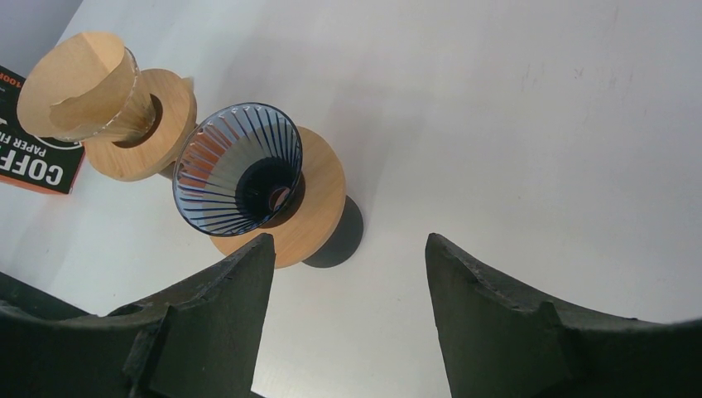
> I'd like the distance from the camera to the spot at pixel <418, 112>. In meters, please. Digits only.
0.436
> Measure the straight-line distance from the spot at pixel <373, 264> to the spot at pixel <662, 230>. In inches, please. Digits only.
11.1
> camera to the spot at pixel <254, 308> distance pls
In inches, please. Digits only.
4.6
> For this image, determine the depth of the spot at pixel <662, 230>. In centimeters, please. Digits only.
33.6
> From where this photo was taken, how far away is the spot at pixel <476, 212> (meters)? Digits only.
0.382
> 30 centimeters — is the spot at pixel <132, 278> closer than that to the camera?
no
